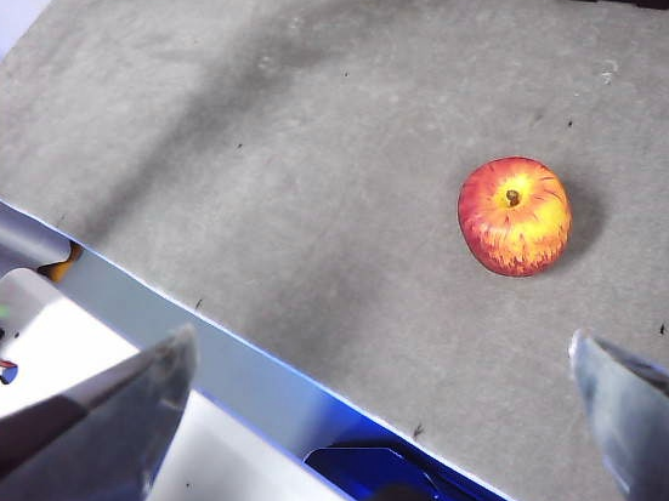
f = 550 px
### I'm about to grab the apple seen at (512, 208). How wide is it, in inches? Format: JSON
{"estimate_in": 2.6}

